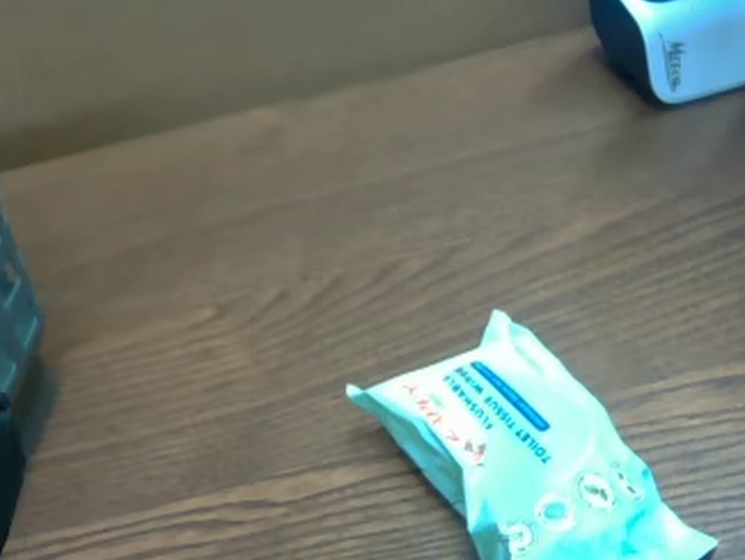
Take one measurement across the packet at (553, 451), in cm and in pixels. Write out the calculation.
Real span ≈ 5.9 cm
Edge pixels: (468, 523), (604, 409)
Apparent span = √((604 − 468)² + (523 − 409)²) = 177 px
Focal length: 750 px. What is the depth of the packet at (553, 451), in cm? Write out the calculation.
Depth = focal length × real span ÷ apparent span = 750 × 5.9 ÷ 177 = 25.0 cm
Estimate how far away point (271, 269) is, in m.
0.42
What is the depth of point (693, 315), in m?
0.32
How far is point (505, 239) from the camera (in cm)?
39.8
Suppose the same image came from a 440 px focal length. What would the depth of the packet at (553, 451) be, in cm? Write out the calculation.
Depth = focal length × real span ÷ apparent span = 440 × 5.9 ÷ 177 = 14.7 cm
